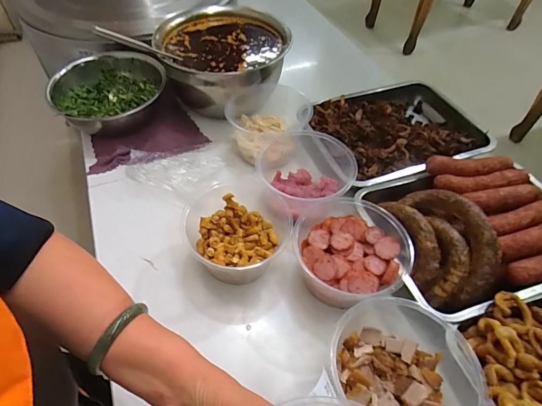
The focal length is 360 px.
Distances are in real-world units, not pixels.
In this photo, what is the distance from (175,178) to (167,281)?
213 millimetres

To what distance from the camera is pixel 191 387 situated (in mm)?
297

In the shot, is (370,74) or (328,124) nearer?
(328,124)

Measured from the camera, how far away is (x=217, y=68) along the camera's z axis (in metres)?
0.74

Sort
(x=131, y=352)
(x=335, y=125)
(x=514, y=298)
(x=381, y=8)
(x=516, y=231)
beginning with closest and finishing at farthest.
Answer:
(x=131, y=352)
(x=514, y=298)
(x=516, y=231)
(x=335, y=125)
(x=381, y=8)

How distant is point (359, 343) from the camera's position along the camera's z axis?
0.50 meters

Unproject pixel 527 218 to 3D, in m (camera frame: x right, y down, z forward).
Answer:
(0.412, 0.025, 0.619)

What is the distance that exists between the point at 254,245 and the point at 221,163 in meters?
0.23

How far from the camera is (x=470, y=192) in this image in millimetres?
648

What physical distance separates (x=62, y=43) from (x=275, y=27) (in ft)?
1.73

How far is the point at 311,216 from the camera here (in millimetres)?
637

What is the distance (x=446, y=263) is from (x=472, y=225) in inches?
3.27

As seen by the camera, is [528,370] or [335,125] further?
[335,125]

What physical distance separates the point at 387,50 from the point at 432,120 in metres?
1.84

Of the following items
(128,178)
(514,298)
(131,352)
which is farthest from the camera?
(128,178)

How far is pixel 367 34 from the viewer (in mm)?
2500

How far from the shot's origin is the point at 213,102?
0.80 m

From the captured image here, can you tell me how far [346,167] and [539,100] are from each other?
152.4cm

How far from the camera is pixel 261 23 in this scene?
854 millimetres

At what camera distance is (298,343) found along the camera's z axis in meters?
0.53

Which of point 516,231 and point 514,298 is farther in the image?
point 516,231

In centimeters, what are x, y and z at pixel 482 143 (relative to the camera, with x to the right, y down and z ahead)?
(41.8, -11.8, 75.6)

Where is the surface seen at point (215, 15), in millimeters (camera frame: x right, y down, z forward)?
(-134, -450, 864)
